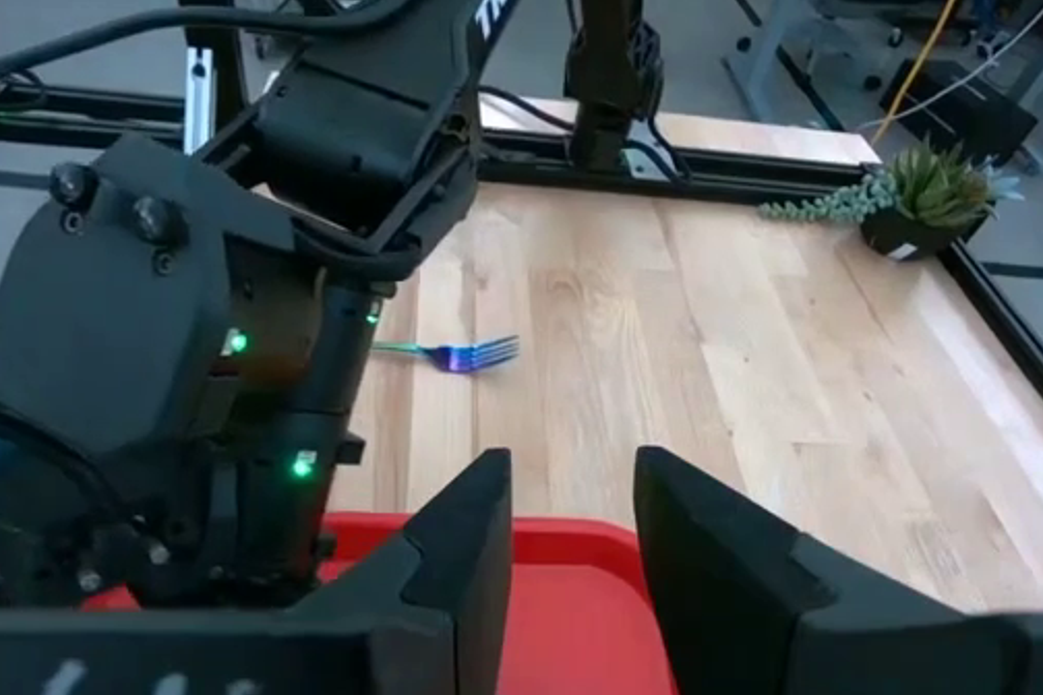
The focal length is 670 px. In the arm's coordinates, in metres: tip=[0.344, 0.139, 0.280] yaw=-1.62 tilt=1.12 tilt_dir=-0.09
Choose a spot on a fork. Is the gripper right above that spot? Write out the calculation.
Fork: at (458, 358)
Going straight down, the gripper lands: below the image
Gap right in the image: about -0.025 m
Gap up in the image: about 0.281 m
Image right, in the arm's axes = (cos(yaw), sin(yaw)) = (cos(-1.62), sin(-1.62)) = (-0.049, -0.999)
Image up, in the arm's axes = (-sin(yaw), cos(yaw)) = (0.999, -0.049)
Move = gap right * image right + gap up * image up = -0.025 * (-0.049, -0.999) + 0.281 * (0.999, -0.049) = (0.282, 0.011) m
New position = tip + move = (0.344, 0.139) + (0.282, 0.011) = (0.626, 0.150) m
Length of the move = sqrt(0.282^2 + 0.011^2) = 0.282 m
Lined up (within 0.02 m)? 0.282 >= 0.02, so no
